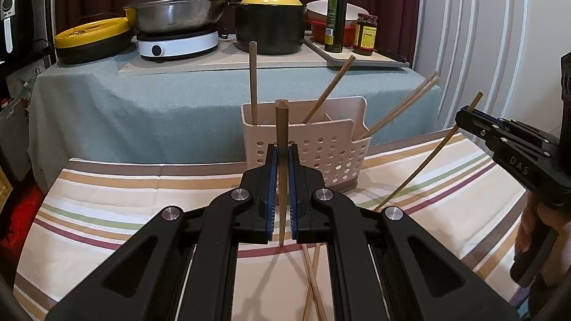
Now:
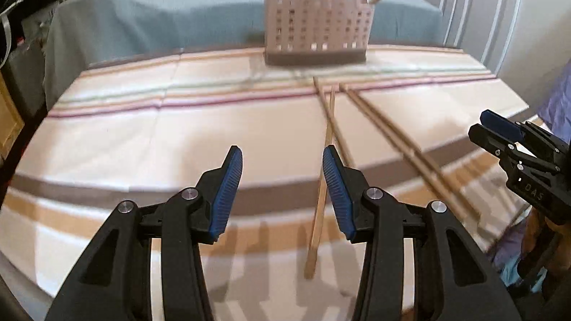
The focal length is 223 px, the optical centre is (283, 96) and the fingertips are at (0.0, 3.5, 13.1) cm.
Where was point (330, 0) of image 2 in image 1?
[319, 145]
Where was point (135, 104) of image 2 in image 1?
[118, 240]
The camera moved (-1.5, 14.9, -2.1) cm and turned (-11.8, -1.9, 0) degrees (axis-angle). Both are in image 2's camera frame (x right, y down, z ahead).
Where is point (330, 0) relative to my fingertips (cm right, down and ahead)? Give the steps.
Same point in image 1: (319, 145)
Lens distortion: too large to triangulate
Depth ≈ 31.1 cm
Right of the camera ≈ 7.1 cm
Down from the camera ≈ -14.5 cm
Offset = (right, down, depth) - fingertips = (7.1, -14.5, 31.1) - (0.0, 3.5, 13.1) = (7.1, -18.0, 18.0) cm
If I closed now, would that point be between the fingertips? no
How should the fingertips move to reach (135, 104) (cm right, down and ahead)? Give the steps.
Same point in image 1: (118, 240)
Lens distortion: too large to triangulate
Depth ≈ 27.1 cm
Right of the camera ≈ -21.4 cm
Down from the camera ≈ 1.1 cm
Offset = (right, down, depth) - fingertips = (-21.4, 1.1, 27.1) - (0.0, 3.5, 13.1) = (-21.4, -2.4, 14.0) cm
If I closed now, would that point be between the fingertips? no
